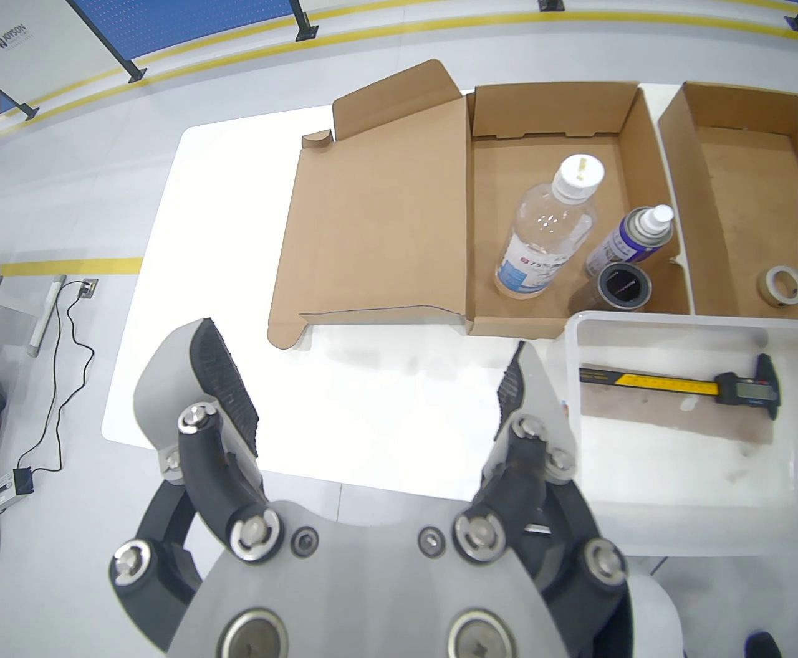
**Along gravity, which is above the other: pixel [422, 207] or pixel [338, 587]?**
pixel [338, 587]

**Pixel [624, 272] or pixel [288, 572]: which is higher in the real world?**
pixel [288, 572]

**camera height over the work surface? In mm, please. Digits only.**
380

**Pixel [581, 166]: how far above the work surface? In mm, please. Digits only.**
184

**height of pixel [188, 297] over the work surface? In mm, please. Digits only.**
0

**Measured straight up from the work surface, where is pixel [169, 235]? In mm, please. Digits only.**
0

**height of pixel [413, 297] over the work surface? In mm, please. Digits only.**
52

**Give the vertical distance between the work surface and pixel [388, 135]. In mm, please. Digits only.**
36

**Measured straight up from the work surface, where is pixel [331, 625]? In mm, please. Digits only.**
326

